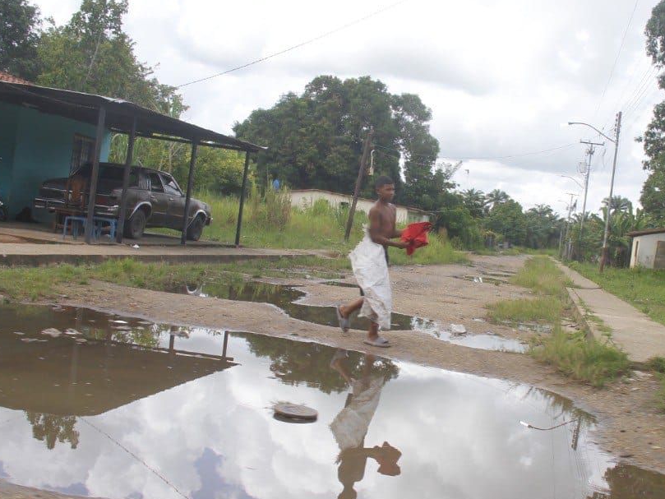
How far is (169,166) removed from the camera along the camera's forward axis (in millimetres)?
28227

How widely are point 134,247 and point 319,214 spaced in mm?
16564

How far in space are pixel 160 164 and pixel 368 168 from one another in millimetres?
18220

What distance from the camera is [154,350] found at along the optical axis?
5879 mm

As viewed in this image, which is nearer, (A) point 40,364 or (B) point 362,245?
(A) point 40,364

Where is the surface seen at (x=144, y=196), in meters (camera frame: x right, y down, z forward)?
(-4.00, -1.12, 15.38)

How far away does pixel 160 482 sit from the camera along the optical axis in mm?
3202

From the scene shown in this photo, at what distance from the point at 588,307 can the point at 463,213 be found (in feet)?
118

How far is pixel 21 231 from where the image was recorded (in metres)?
13.5

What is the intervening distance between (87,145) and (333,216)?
13.0 m

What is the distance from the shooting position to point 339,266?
661 inches

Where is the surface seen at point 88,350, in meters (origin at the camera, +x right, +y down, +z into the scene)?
(-1.89, 0.79, 5.61)

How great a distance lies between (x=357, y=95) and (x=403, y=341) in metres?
41.6

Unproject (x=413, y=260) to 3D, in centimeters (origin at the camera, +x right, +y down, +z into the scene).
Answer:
(295, 39, 2492)

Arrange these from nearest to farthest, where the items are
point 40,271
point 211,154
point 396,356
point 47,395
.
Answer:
point 47,395, point 396,356, point 40,271, point 211,154

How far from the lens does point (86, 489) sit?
10.0 ft

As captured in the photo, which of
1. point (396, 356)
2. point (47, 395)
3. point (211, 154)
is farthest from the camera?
point (211, 154)

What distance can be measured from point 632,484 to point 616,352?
2944mm

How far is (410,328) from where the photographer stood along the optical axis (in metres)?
8.62

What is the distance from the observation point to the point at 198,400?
14.9 ft

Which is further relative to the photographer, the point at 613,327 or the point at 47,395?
the point at 613,327

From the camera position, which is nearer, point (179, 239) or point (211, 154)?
point (179, 239)

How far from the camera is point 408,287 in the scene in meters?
14.6
